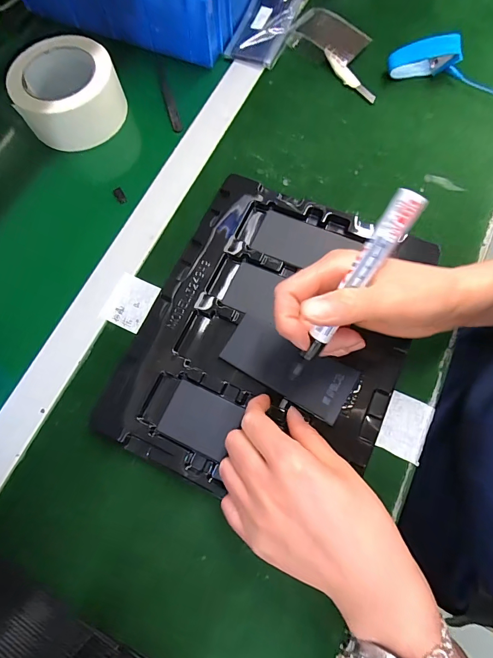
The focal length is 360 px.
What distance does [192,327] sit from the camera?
1.053ft

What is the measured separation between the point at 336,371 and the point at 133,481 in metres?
0.190

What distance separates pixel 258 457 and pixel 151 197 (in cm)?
28.7

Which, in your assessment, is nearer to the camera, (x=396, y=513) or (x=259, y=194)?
(x=396, y=513)

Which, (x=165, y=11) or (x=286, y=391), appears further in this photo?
(x=165, y=11)

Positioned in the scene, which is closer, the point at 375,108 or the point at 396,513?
the point at 396,513

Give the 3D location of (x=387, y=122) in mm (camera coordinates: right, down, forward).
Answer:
(157, -231, 406)

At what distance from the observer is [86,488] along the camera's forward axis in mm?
295

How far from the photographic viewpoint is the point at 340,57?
0.416 meters

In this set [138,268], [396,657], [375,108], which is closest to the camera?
[396,657]

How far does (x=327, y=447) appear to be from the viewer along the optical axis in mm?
262

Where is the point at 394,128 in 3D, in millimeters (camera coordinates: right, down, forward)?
(164, -223, 404)

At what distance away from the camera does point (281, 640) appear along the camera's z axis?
0.258 meters

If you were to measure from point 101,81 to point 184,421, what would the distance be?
360mm

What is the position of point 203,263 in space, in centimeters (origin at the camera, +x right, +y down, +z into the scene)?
(-4.1, -6.1, 33.8)

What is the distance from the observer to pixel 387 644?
0.210 m

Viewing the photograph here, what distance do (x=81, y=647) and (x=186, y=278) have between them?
280 mm

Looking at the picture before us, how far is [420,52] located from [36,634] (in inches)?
24.21

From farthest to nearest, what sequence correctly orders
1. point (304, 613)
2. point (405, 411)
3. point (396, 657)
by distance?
1. point (405, 411)
2. point (304, 613)
3. point (396, 657)

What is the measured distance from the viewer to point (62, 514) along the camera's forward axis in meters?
0.286

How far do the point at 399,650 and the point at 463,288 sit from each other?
21.7 centimetres

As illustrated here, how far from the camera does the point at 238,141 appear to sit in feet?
1.299

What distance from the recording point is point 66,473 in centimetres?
29.8
